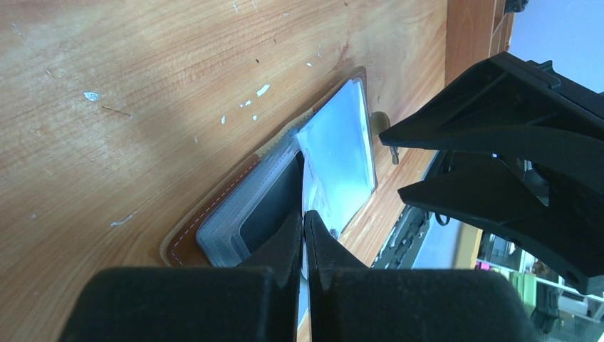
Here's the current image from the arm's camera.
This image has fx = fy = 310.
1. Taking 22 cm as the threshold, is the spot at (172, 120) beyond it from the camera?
No.
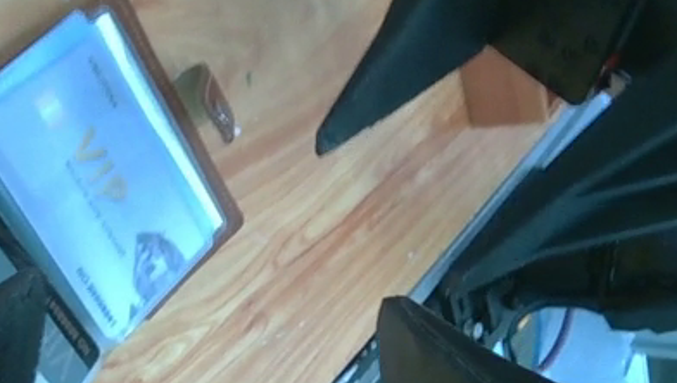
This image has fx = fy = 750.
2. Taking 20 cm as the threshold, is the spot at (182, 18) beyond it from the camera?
Yes.
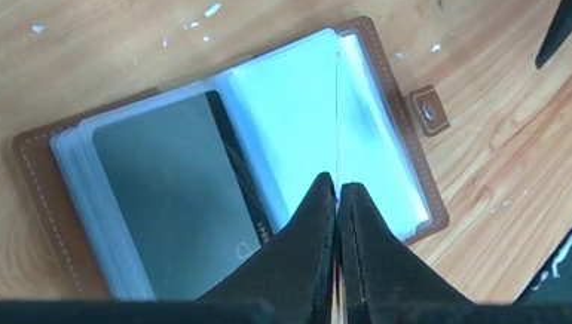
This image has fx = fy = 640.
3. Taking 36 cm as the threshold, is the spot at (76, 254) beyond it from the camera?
No.
